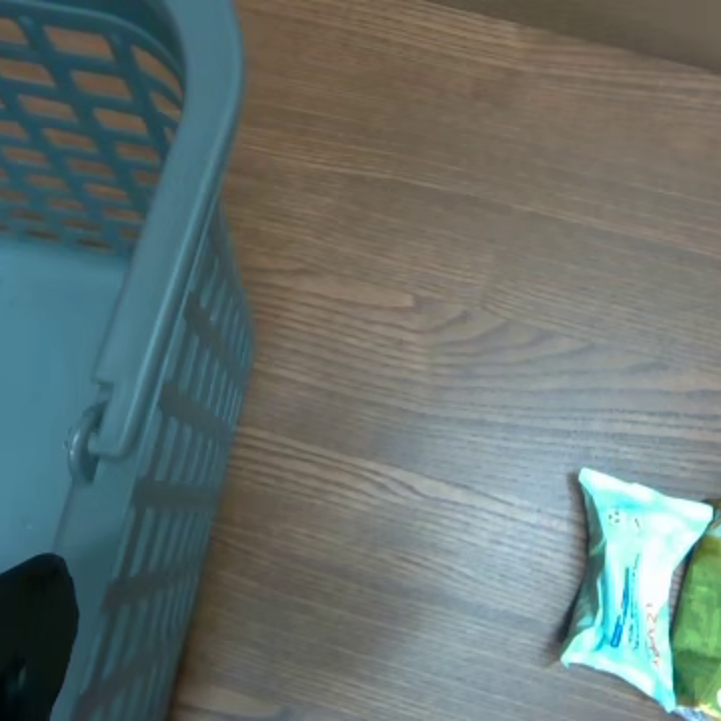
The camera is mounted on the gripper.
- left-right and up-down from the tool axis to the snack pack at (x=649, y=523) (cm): right by 15.6, down by 20.3
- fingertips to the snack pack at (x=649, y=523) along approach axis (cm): 25.8
